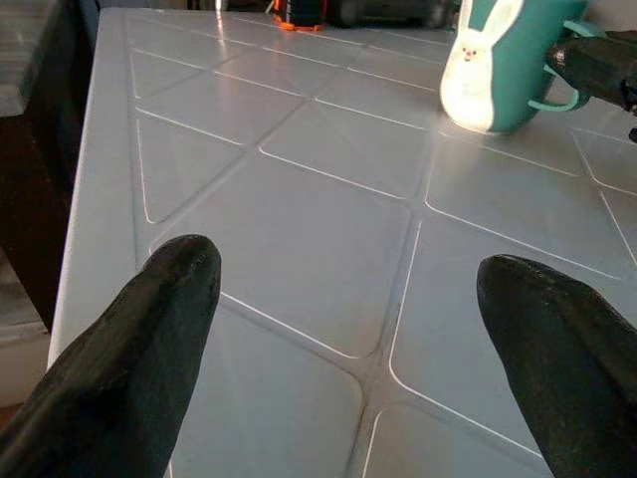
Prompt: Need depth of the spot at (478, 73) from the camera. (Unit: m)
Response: 0.281

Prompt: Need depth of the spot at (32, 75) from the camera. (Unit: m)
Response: 0.331

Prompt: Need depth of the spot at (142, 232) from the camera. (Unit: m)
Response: 0.180

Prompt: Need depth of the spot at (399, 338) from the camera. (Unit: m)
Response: 0.149

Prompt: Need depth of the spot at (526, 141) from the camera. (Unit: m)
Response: 0.313

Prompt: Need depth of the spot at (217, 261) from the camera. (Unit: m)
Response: 0.100

